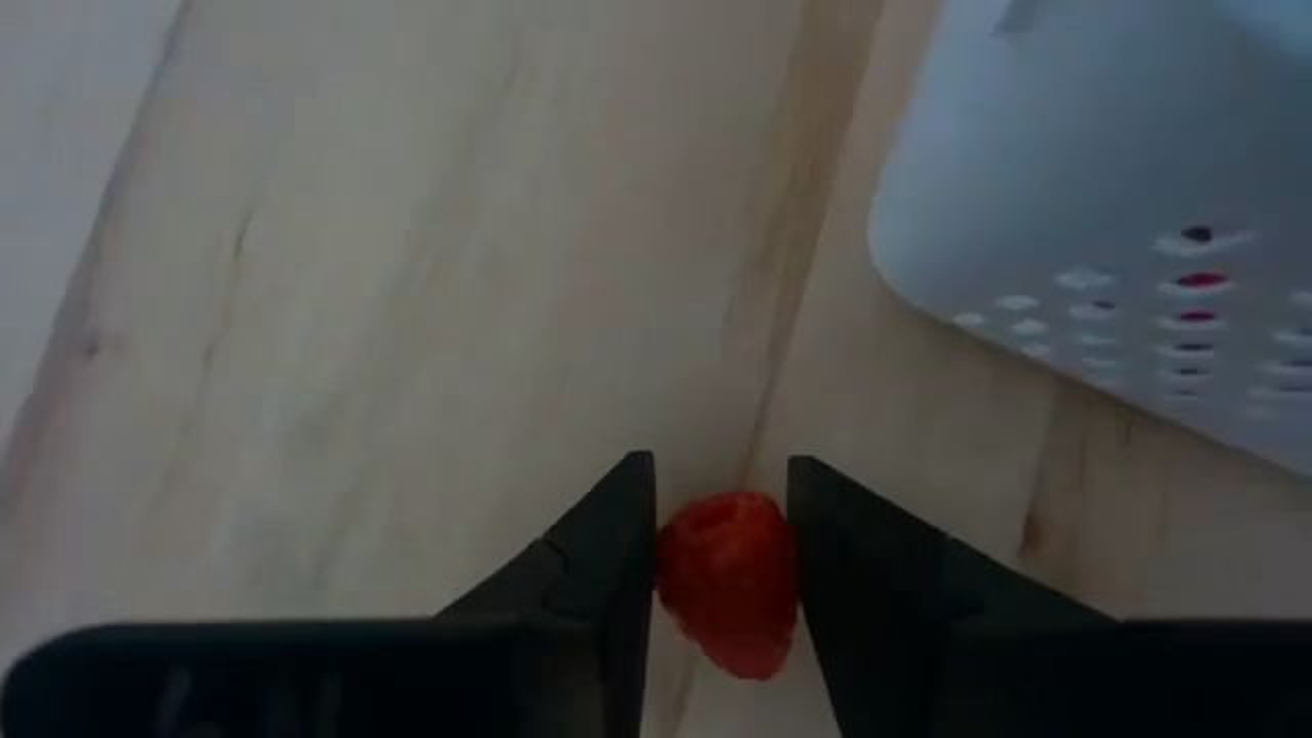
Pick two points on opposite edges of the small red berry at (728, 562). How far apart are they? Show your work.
Actual span ≈ 2.8 cm
Opposite edges: (728, 493), (728, 673)
Apparent span = 673 - 493 = 180 px
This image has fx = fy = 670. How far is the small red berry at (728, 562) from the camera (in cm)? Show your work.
Depth = focal length · actual span / apparent span = 670 · 2.8 / 180 = 10.4 cm
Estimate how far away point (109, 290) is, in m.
0.132
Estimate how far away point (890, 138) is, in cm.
12.4
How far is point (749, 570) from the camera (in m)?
0.096
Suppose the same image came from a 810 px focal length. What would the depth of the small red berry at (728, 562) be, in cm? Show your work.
Depth = focal length · actual span / apparent span = 810 · 2.8 / 180 = 12.6 cm
